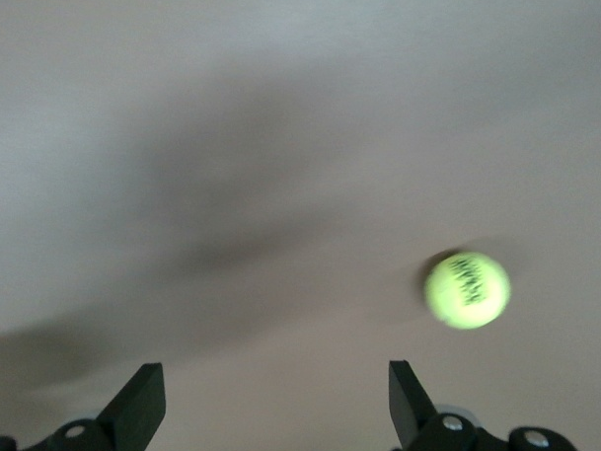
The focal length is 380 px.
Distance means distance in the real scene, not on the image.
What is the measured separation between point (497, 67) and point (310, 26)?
0.514ft

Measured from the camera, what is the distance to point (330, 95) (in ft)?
1.038

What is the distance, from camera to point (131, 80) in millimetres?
308

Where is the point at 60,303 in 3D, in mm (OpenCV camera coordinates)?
(-251, 82, 396)

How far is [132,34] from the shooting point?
11.58 inches

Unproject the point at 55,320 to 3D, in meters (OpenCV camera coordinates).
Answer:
(-0.261, 0.101, 0.405)

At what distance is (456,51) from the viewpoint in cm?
30.5

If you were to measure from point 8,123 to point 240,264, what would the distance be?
23.2 cm

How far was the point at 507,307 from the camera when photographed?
1.355 feet

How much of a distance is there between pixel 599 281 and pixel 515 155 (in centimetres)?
18.6

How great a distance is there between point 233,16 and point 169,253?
0.717ft

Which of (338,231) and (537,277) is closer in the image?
(338,231)

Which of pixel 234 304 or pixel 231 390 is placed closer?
pixel 234 304

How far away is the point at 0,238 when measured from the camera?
0.363 meters

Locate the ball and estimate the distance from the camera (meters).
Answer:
[468,288], 0.336 meters

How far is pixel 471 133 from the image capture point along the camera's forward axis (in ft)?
1.090

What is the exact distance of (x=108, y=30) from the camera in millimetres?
293
